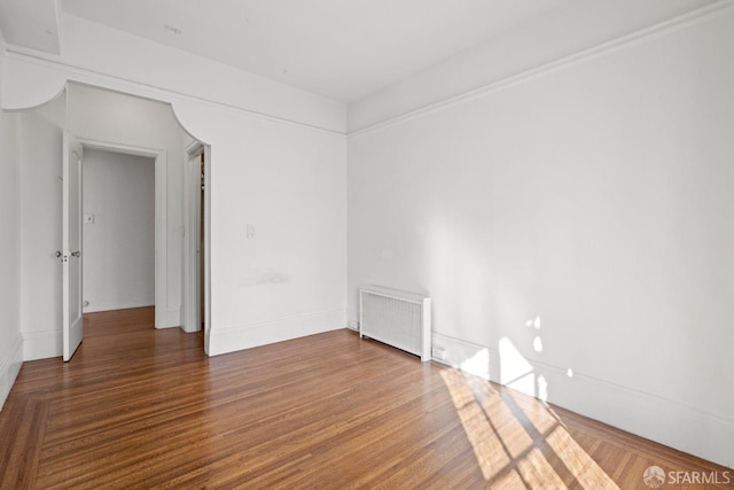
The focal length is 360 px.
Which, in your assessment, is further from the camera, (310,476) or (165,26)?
(165,26)

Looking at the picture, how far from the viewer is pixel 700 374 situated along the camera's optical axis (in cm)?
198

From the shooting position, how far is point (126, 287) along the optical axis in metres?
5.92

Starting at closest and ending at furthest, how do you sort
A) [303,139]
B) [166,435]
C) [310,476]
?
[310,476] → [166,435] → [303,139]

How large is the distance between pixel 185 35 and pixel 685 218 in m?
3.80

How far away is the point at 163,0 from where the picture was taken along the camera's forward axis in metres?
2.55

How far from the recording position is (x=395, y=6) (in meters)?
2.63

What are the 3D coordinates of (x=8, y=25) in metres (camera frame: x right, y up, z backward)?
(-2.32, 1.42, -2.33)

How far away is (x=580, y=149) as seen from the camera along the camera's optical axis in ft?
8.02

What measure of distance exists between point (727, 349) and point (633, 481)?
2.83ft

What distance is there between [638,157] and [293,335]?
3.53 metres

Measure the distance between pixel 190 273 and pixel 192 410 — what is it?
2.34 metres

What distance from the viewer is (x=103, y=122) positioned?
4.28m

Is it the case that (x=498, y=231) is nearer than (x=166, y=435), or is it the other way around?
(x=166, y=435)

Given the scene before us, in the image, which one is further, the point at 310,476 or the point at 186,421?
the point at 186,421

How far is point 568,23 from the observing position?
251cm

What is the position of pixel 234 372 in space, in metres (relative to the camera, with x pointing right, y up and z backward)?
(-1.15, -1.11, -3.15)

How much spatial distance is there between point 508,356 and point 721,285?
138cm

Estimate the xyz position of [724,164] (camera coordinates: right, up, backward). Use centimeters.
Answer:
(188, 42, -190)

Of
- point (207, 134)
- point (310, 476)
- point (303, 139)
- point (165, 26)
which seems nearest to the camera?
point (310, 476)

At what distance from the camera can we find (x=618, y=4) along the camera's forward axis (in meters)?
2.27

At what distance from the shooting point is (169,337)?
4.18 m

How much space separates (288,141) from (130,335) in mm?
2959
